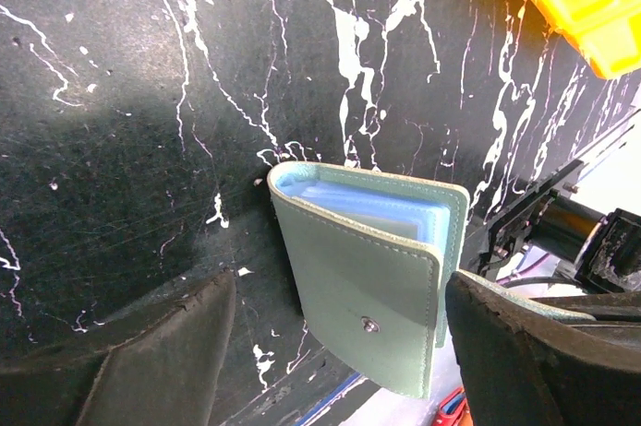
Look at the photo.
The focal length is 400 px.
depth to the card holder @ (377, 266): 6 inches
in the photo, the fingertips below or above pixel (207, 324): above
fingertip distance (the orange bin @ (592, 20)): 8 inches
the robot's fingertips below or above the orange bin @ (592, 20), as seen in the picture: below
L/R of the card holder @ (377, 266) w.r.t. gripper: right
